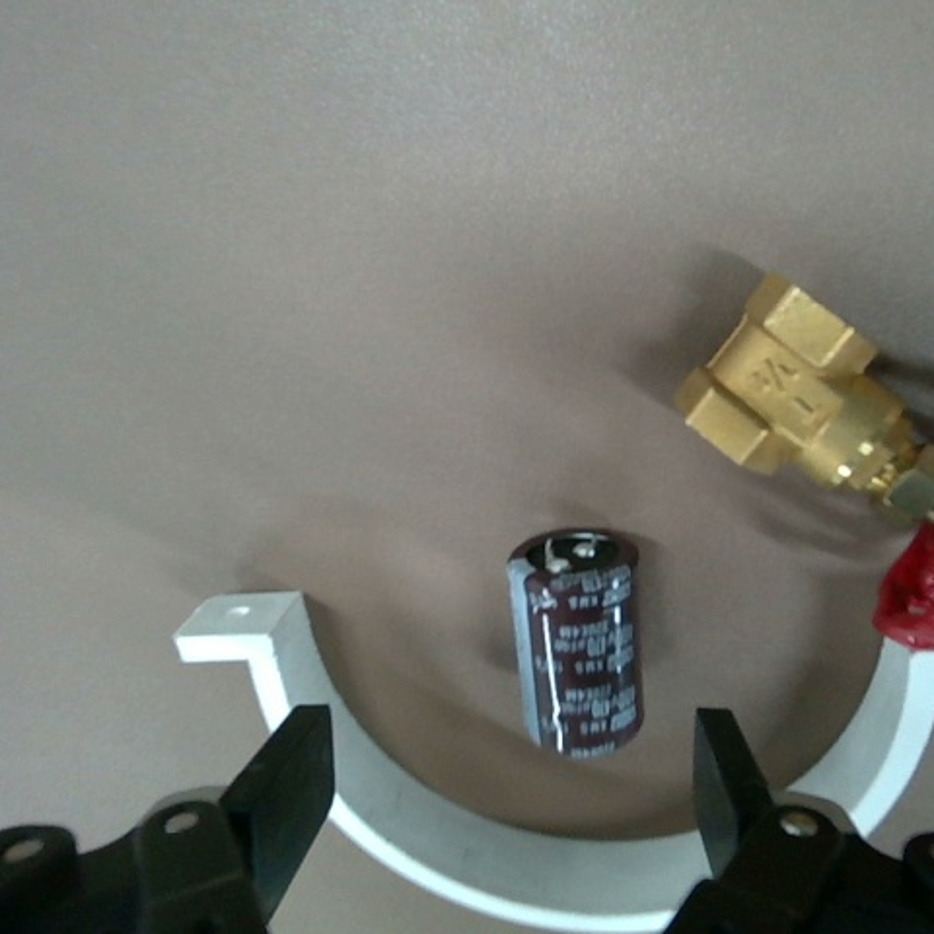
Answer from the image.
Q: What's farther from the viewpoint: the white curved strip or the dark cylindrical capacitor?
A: white curved strip
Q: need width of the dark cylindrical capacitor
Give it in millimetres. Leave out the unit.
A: 28
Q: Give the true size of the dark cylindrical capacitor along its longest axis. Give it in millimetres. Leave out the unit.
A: 53
